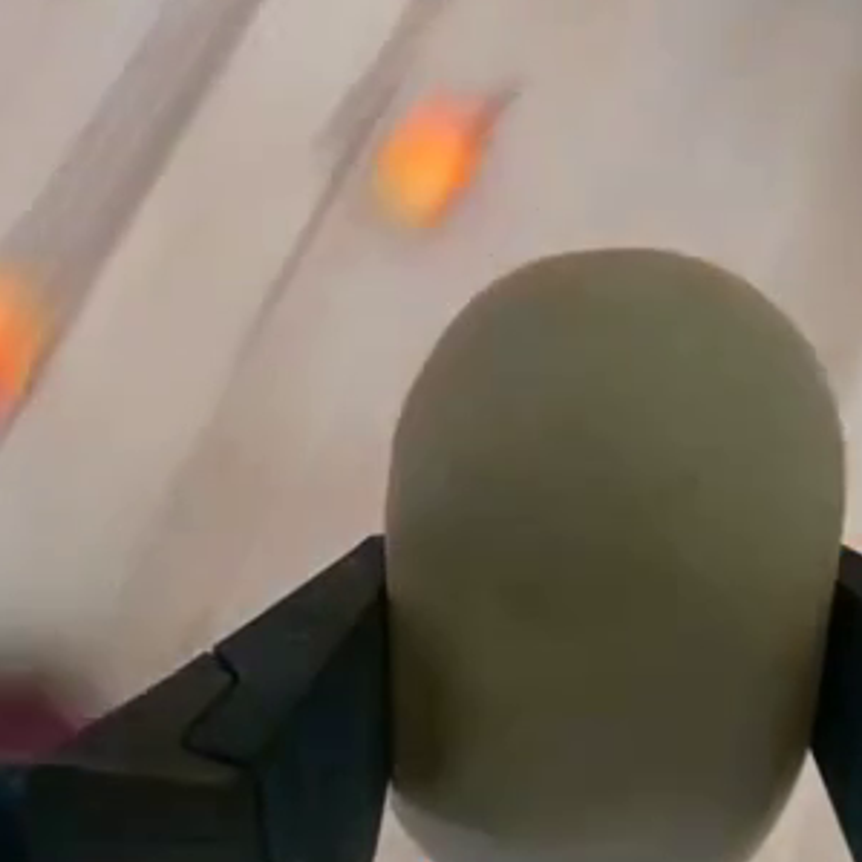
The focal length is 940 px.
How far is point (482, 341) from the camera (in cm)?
8.9
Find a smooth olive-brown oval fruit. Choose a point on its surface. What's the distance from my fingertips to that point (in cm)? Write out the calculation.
Where the fingertips would meet: pixel (586, 571), depth ≈ 10.9 cm
Smooth olive-brown oval fruit: pixel (615, 575), depth ≈ 8.4 cm
Ahead = object depth - fingertip depth = 8.4 - 10.9 = -2.5 cm
Right of the fingertips ≈ 0.0 cm
Down from the fingertips ≈ -0.4 cm
Total distance = √(ahead² + right² + down²) = √((-2.5)² + 0.0² + (-0.4)²) = 2.5 cm
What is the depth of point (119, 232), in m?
0.269
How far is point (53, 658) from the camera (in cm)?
25.7
